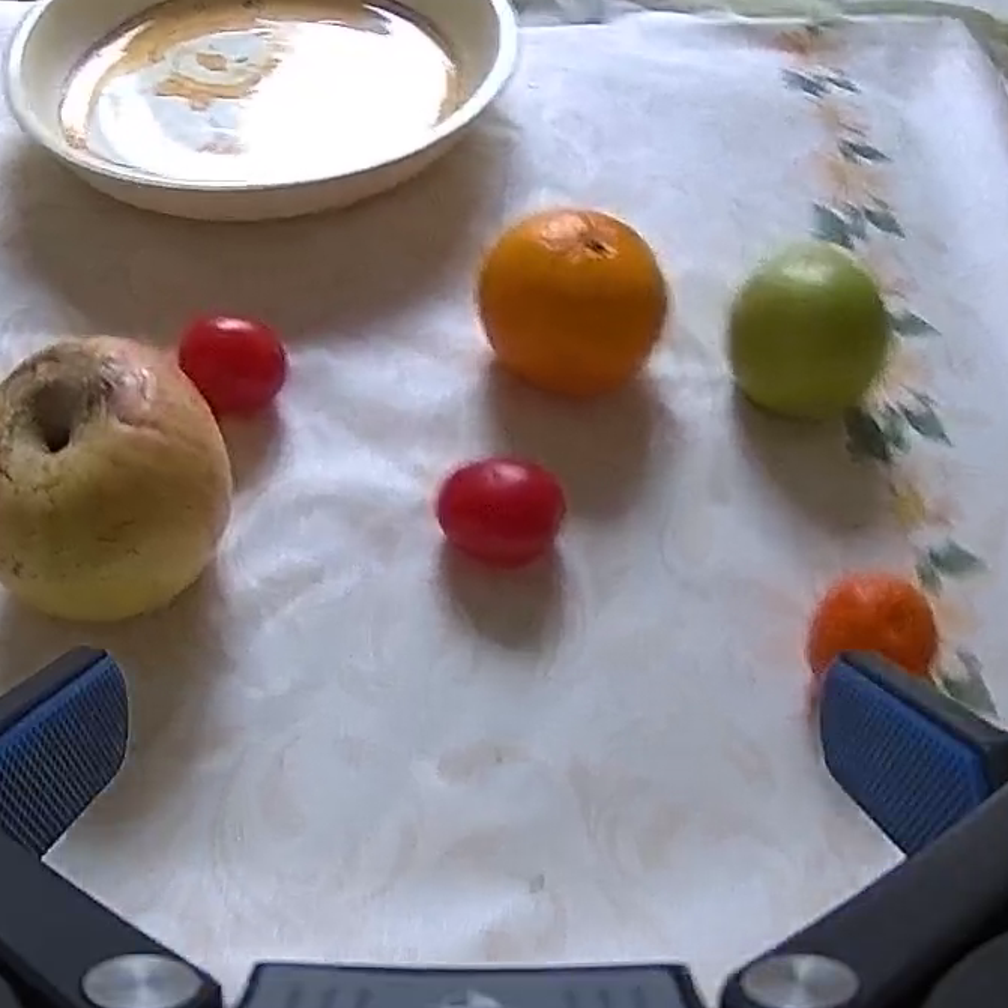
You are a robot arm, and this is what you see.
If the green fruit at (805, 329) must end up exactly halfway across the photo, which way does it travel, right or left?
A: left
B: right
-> A
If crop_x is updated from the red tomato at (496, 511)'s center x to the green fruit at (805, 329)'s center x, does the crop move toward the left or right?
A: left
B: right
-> B
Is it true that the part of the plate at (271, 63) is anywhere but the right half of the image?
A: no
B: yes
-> B
